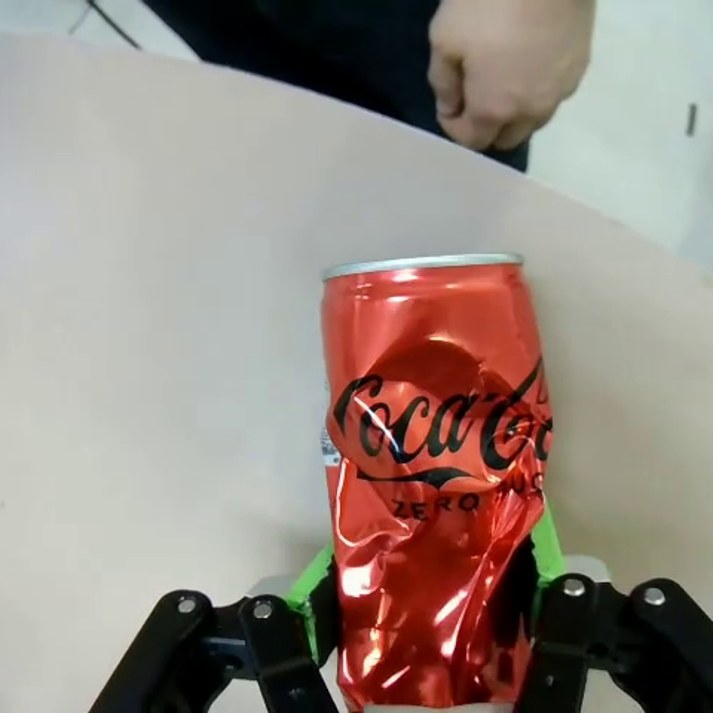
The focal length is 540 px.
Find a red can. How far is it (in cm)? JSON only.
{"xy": [437, 438], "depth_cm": 10.1}
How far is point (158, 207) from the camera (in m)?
0.18
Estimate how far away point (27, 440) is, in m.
0.20
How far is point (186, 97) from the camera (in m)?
0.18
